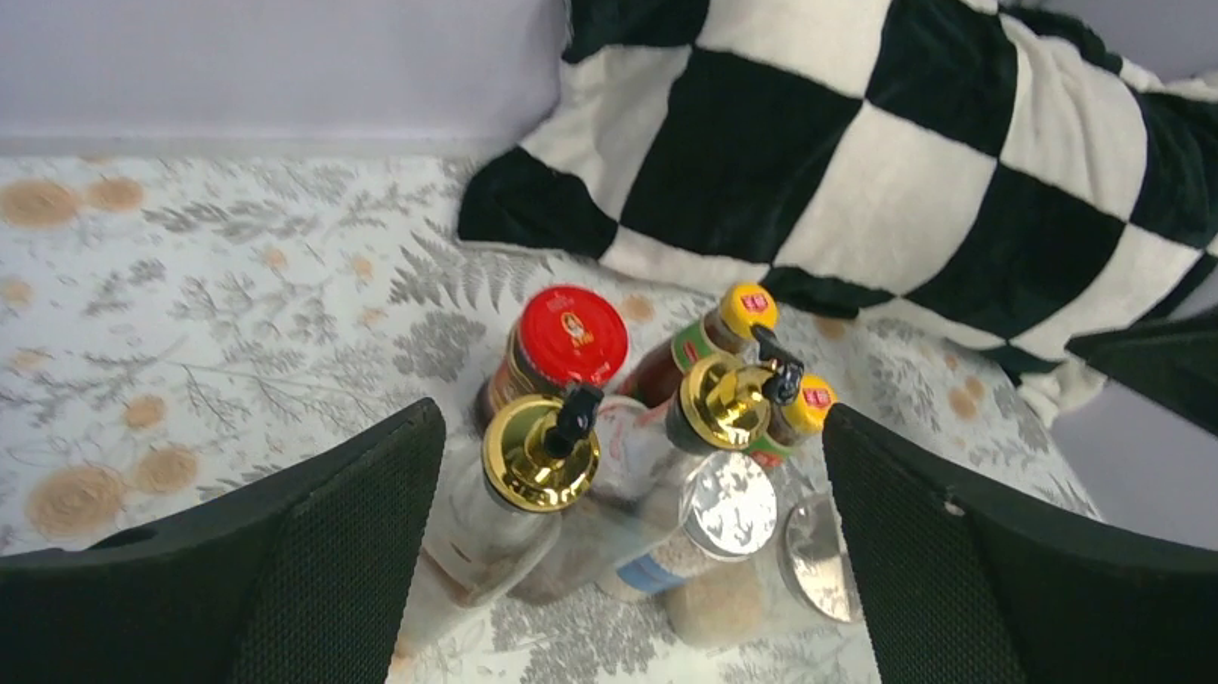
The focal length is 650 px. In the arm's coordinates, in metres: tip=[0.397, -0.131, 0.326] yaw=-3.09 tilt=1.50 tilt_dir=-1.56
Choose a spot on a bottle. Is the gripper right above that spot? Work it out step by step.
Bottle: pixel (491, 533)
Spot straight below the gripper: (551, 496)
Gap right in the picture ≈ -0.007 m
Gap up in the picture ≈ 0.000 m
Picture right, in the arm's axes = (cos(yaw), sin(yaw)) = (cos(-3.09), sin(-3.09)) = (-0.999, -0.052)
Picture up, in the arm's axes = (-sin(yaw), cos(yaw)) = (0.052, -0.999)
Move = gap right × picture right + gap up × picture up = -0.007 × (-0.999, -0.052) + 0.000 × (0.052, -0.999) = (0.007, 0.000) m
Target = tip + move = (0.397, -0.131) + (0.007, 0.000) = (0.404, -0.131) m
Length of the move = √(0.007² + 0.000²) = 0.007 m
Lined up (within 0.02 m)? 0.007 < 0.02, so yes
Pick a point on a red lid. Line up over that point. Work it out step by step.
Red lid: pixel (571, 329)
Spot straight below the gripper: (551, 496)
Gap right in the picture ≈ 0.038 m
Gap up in the picture ≈ 0.144 m
Picture right, in the arm's axes = (cos(yaw), sin(yaw)) = (cos(-3.09), sin(-3.09)) = (-0.999, -0.052)
Picture up, in the arm's axes = (-sin(yaw), cos(yaw)) = (0.052, -0.999)
Move = gap right × picture right + gap up × picture up = 0.038 × (-0.999, -0.052) + 0.144 × (0.052, -0.999) = (-0.030, -0.146) m
Target = tip + move = (0.397, -0.131) + (-0.030, -0.146) = (0.367, -0.277) m
Length of the move = √((-0.030)² + (-0.146)²) = 0.149 m
Already lined up (within 0.02 m)? 0.149 ≥ 0.02, so no
